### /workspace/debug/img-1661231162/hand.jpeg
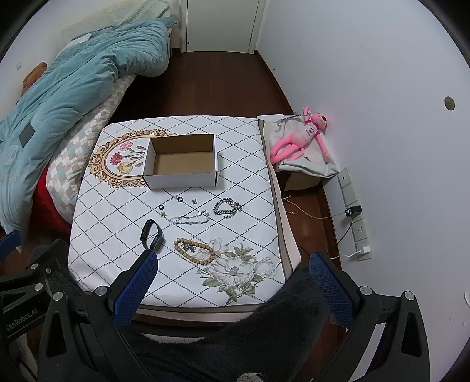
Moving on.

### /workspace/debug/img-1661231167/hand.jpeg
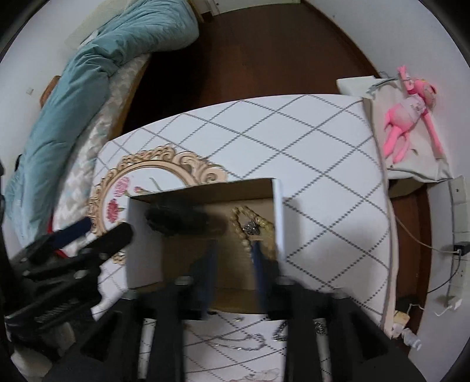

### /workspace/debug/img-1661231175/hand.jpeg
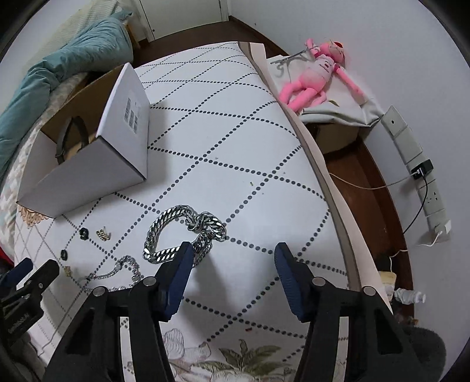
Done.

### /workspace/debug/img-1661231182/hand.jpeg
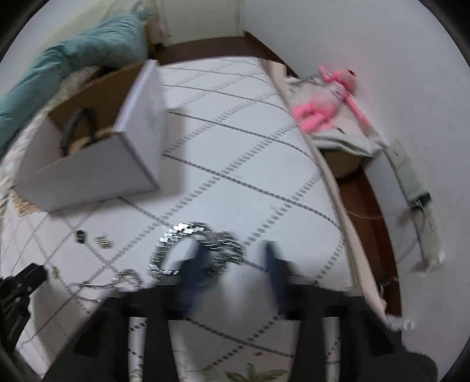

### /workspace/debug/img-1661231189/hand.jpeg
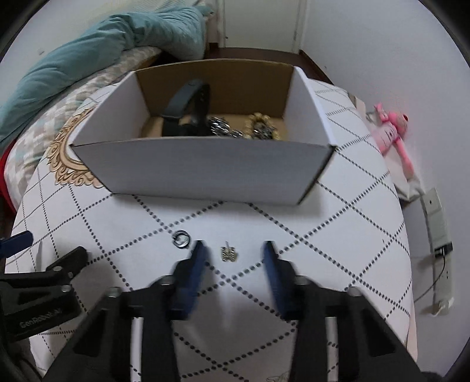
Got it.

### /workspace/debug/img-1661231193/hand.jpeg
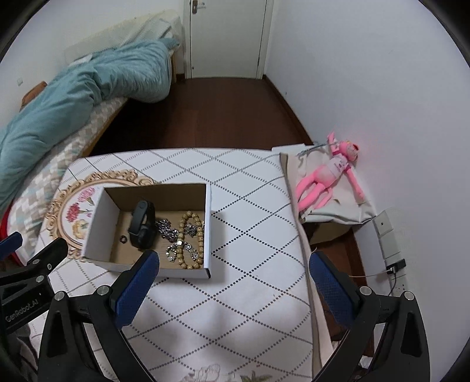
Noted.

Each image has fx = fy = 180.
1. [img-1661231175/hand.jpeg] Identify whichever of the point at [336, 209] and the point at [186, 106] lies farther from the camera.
The point at [186, 106].
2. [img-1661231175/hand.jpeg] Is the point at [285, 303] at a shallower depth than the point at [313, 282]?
No.
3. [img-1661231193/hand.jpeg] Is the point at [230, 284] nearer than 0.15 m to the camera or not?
No.
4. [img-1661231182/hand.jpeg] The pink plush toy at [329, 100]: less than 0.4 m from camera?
No.
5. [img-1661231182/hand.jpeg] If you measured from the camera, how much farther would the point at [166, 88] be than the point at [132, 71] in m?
0.082 m.
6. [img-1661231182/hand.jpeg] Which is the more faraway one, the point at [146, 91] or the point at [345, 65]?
The point at [345, 65].
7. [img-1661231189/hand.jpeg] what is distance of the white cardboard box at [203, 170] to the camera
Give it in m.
0.109 m.
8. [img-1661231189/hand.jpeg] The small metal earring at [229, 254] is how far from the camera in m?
0.125 m.
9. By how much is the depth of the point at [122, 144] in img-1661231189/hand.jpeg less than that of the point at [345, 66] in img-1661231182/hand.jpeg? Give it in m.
0.386 m.
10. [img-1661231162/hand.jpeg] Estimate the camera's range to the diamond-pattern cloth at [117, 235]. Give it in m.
0.376 m.
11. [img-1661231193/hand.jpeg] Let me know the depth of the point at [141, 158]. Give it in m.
0.365 m.
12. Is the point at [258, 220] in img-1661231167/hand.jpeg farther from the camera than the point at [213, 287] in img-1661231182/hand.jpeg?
Yes.
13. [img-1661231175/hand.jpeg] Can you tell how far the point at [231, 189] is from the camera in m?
0.144 m.
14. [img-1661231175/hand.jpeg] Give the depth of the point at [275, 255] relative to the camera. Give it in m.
0.116 m.
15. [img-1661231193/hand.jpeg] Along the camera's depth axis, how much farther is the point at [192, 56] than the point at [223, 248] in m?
1.247 m.
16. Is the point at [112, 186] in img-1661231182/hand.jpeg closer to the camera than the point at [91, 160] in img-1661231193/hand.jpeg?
Yes.
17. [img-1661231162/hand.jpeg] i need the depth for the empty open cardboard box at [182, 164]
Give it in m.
0.474 m.
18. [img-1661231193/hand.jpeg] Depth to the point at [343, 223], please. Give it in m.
0.572 m.
